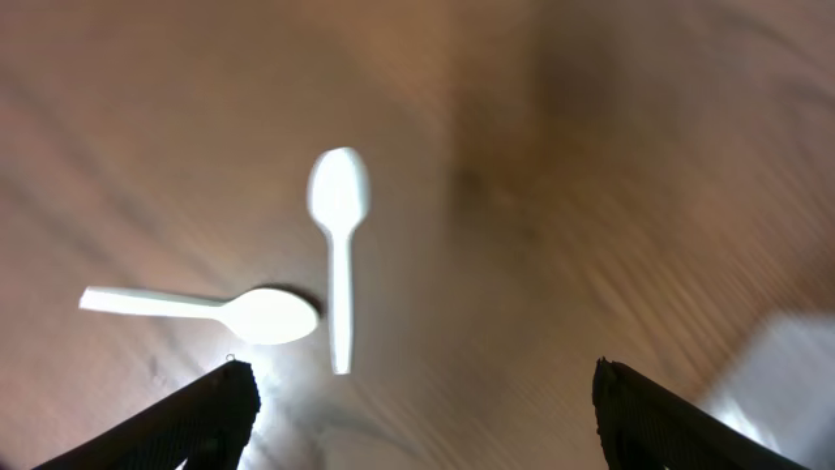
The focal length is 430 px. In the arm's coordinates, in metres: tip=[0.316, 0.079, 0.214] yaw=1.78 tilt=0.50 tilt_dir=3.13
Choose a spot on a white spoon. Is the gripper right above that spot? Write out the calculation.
White spoon: pixel (337, 187)
Where the gripper would land: (382, 288)
Gap right in the picture ~ -0.035 m
Gap up in the picture ~ 0.076 m
Picture right, in the arm's axes = (cos(yaw), sin(yaw)) = (cos(1.78), sin(1.78)) = (-0.208, 0.978)
Picture up, in the arm's axes = (-sin(yaw), cos(yaw)) = (-0.978, -0.208)
Move = gap right * picture right + gap up * picture up = -0.035 * (-0.208, 0.978) + 0.076 * (-0.978, -0.208) = (-0.067, -0.050) m
Goal = tip + move = (0.316, 0.079) + (-0.067, -0.050) = (0.249, 0.029) m
Distance to move = sqrt((-0.067)**2 + (-0.050)**2) = 0.084 m
Lined up (within 0.02 m)? 0.084 >= 0.02, so no
